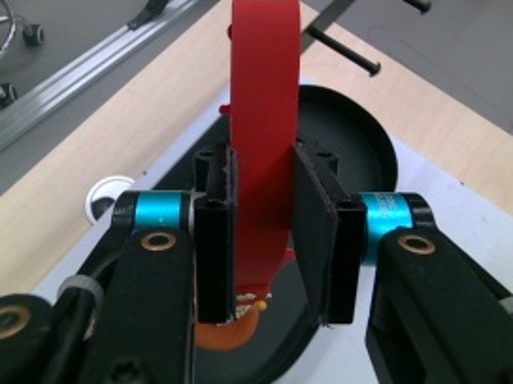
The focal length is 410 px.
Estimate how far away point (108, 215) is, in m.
0.353
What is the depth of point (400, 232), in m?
0.074
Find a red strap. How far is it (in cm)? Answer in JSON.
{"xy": [264, 29], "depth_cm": 9.6}
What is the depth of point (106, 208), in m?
0.375
